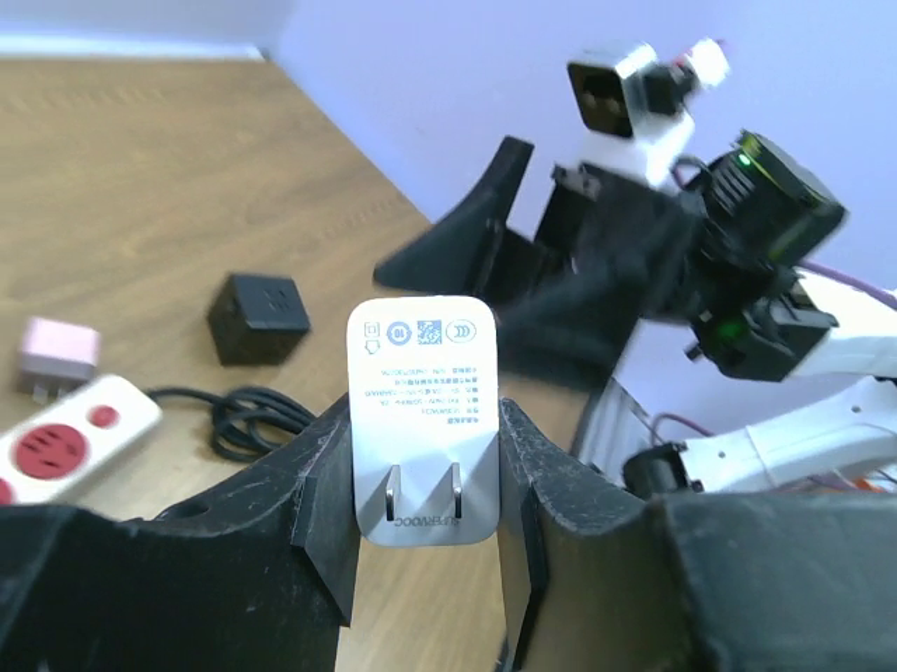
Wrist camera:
### A rangefinder aimed at the small black block located at (257, 315) accidentally measured the white charger located at (422, 350) instead. Is the resulting reading for the small black block located at (257, 315) too high or too low?
too low

### If I want a cropped picture showing the small black block located at (257, 315) without the white charger located at (422, 350), should I cut from the left or right side?
right

### Relative to the white charger located at (422, 350), does the small black block located at (257, 315) belong to the background or the foreground of the shot?
the background

### After a horizontal flip of the picture, which one should I tell a viewer is the leftmost, the small black block located at (257, 315) or the white charger located at (422, 350)?
the white charger

